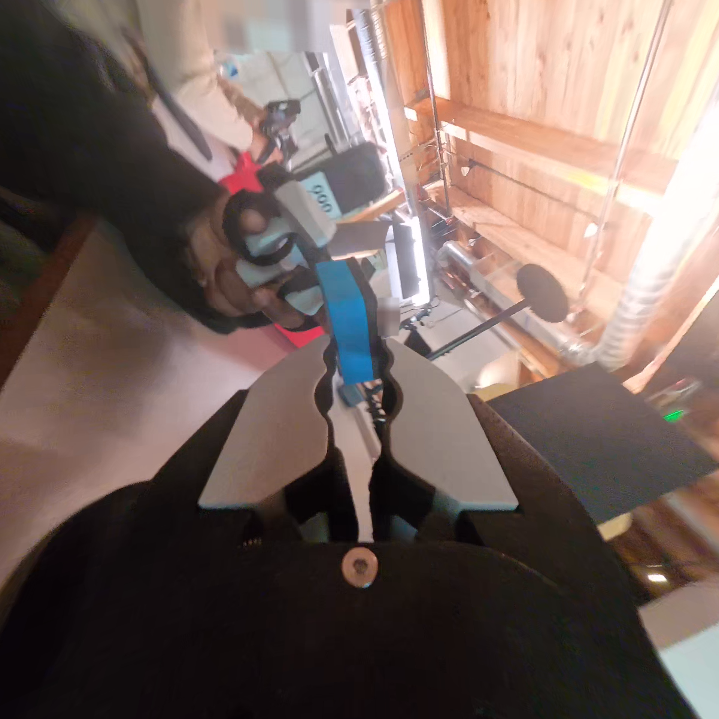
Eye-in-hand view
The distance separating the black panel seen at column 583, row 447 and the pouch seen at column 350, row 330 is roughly 0.683 meters.
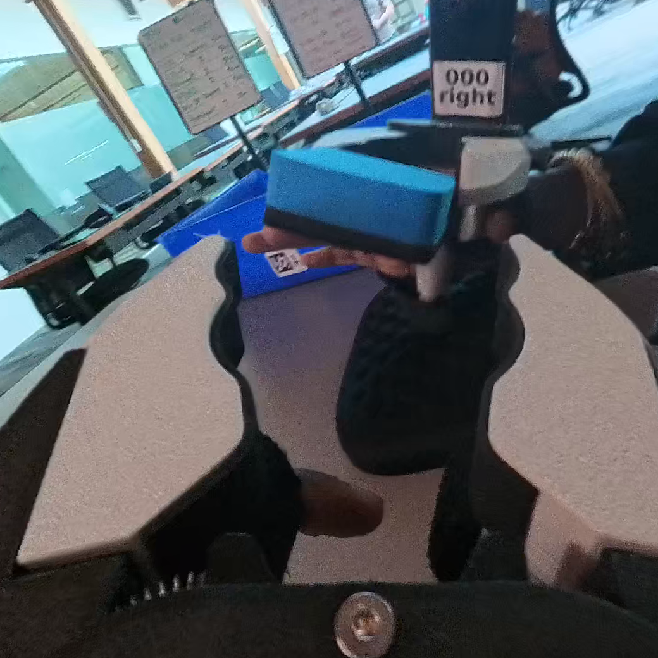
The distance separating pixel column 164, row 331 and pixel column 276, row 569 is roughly 0.167 meters.
